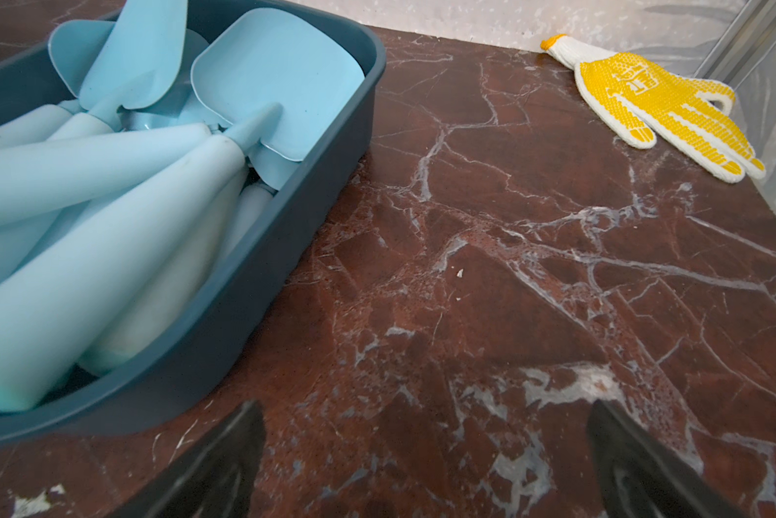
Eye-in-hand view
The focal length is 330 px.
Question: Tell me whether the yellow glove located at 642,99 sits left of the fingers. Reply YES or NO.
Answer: NO

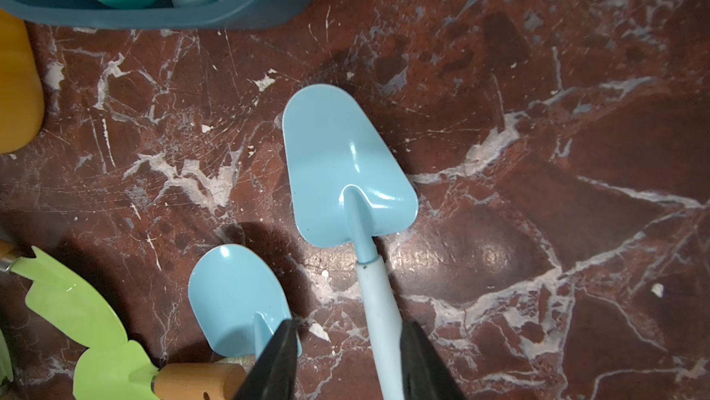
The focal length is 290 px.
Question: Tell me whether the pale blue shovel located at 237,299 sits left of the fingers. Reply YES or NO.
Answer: YES

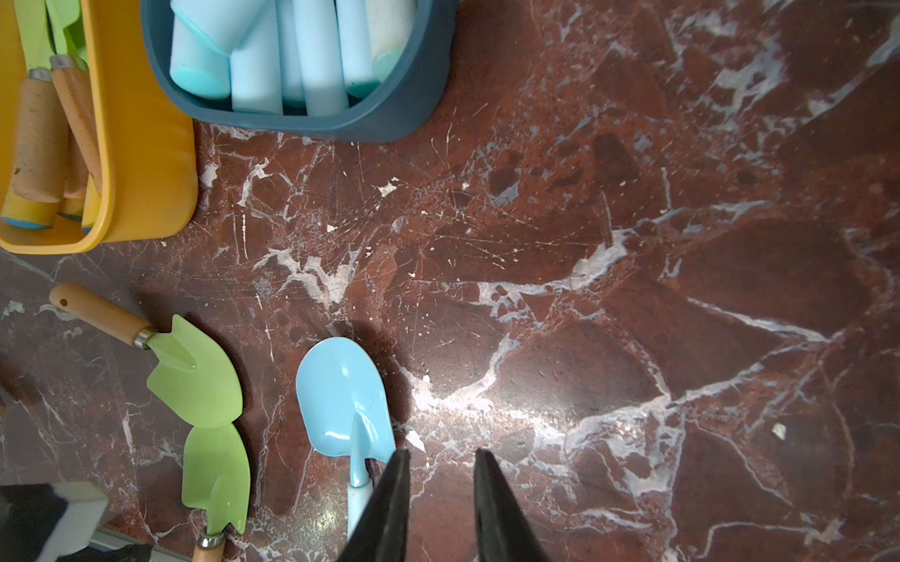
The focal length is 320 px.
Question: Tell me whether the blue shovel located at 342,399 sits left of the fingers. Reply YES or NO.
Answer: YES

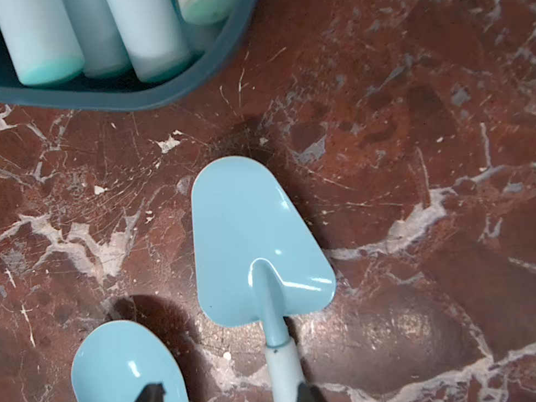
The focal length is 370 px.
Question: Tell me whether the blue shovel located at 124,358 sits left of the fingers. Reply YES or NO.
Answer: YES

